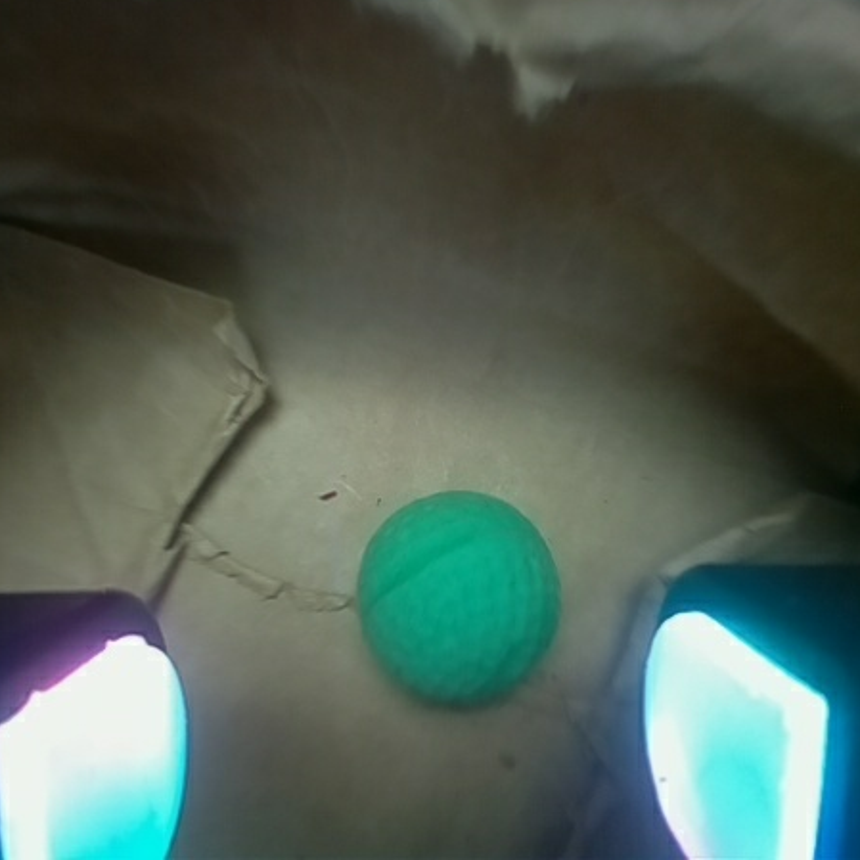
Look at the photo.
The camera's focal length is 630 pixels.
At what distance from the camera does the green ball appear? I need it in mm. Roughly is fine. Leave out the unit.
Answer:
130
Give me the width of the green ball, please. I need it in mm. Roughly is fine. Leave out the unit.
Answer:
45
